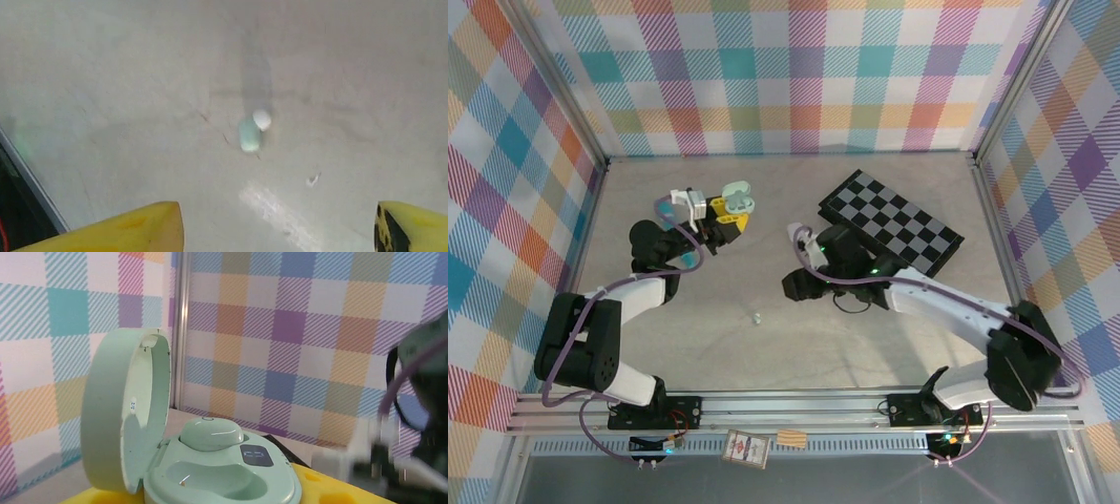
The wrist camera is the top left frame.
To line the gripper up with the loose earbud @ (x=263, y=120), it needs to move 0.3 inches to the left.
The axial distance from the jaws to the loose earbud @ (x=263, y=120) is 5.6 inches.
